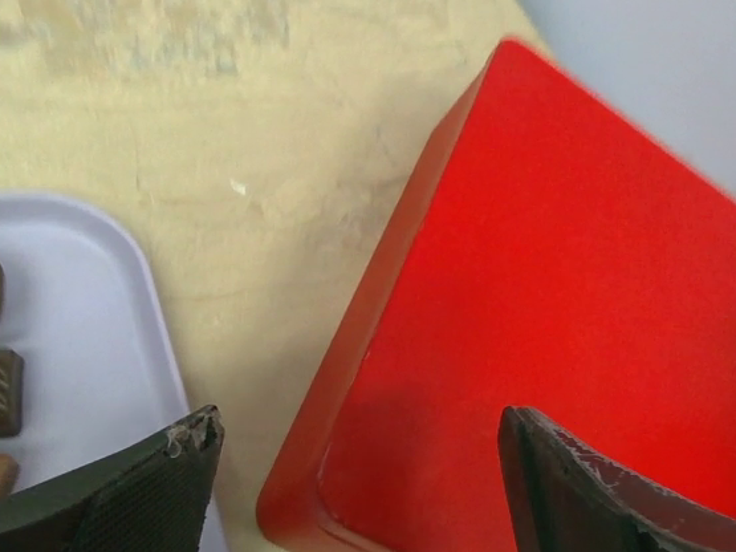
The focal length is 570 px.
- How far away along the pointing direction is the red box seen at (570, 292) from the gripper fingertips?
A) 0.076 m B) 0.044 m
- A
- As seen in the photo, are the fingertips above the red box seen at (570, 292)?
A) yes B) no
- B
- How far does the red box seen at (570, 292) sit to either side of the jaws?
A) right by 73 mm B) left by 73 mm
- A
